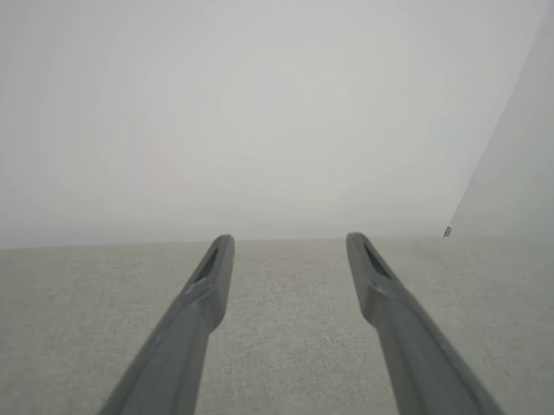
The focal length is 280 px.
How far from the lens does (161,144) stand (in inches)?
17.11

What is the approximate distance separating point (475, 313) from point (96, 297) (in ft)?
1.278

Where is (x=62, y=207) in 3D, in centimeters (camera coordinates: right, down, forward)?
(-32.9, 0.0, 43.9)

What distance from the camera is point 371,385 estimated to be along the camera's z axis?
0.733ft

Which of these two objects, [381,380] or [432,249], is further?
[432,249]

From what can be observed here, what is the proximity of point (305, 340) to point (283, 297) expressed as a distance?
52 millimetres

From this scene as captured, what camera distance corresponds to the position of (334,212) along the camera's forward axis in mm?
594

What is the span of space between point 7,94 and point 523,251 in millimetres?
789

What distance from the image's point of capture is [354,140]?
525 millimetres

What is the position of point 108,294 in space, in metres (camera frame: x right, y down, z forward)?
(-0.163, 0.084, 0.280)

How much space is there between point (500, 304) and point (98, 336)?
41.7 centimetres

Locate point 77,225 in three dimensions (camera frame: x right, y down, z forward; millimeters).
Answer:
(-319, 29, 459)

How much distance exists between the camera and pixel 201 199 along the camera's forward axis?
49.7 centimetres

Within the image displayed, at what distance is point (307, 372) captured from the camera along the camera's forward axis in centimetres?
22.9

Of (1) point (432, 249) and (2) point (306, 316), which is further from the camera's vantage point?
(1) point (432, 249)

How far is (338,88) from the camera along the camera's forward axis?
0.463 m

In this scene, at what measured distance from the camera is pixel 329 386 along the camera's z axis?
0.724 ft

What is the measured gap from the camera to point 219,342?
246mm

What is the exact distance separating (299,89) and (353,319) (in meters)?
0.346

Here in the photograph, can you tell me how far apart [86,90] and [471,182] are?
30.88 inches

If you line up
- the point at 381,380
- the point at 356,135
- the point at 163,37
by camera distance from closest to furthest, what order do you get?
the point at 381,380, the point at 163,37, the point at 356,135

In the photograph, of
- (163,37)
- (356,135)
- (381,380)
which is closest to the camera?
(381,380)
